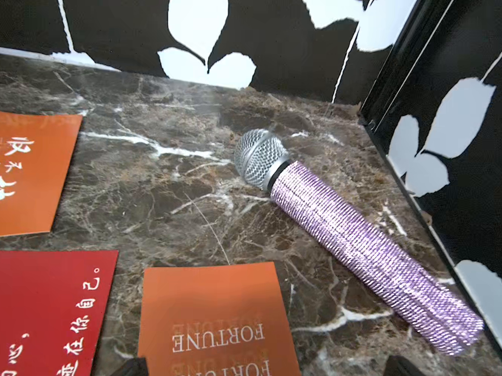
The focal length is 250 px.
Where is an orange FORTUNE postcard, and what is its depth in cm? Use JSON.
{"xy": [216, 345], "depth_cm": 16.9}
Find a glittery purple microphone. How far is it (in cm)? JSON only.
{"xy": [354, 236], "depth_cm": 21.2}
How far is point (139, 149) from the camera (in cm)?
25.9
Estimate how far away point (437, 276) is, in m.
0.26
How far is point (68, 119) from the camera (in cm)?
26.1
